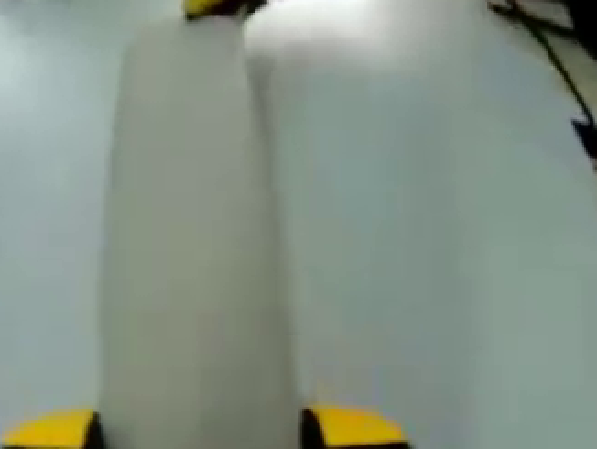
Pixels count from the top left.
In the depth comparison of pixel (502, 229) and pixel (30, 292), the closer one is pixel (30, 292).
Along the optical axis, pixel (246, 96) is offset behind pixel (96, 424) by 0.071 metres.
Along the camera's viewing axis, pixel (348, 416) is 0.099 metres out.
